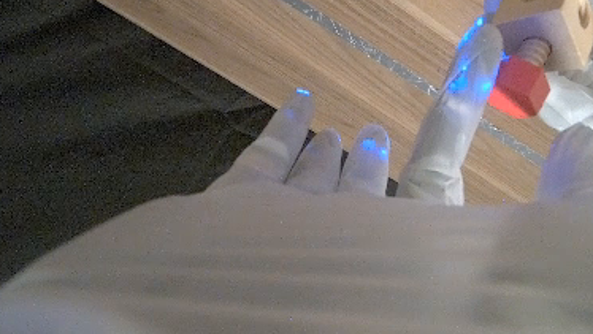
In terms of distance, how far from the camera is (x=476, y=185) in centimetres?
49.3

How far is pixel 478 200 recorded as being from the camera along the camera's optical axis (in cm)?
52.7

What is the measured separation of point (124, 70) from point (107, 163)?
138mm

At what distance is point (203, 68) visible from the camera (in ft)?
2.057

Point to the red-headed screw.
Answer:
(519, 89)

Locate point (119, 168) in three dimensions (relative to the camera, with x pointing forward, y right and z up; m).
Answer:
(0.590, -0.247, -0.002)

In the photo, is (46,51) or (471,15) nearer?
(471,15)

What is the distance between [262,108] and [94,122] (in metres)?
0.238

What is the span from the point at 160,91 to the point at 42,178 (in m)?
0.187

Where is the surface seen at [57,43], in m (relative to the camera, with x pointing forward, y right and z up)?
(0.624, -0.343, 0.172)

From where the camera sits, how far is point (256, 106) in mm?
631

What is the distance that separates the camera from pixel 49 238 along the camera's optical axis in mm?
558

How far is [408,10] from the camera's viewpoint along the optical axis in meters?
0.311

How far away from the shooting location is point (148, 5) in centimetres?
55.9

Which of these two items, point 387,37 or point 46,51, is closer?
point 387,37

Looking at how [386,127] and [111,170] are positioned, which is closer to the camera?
[386,127]

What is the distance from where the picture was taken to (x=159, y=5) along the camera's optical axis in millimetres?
542

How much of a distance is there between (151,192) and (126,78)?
0.563 feet
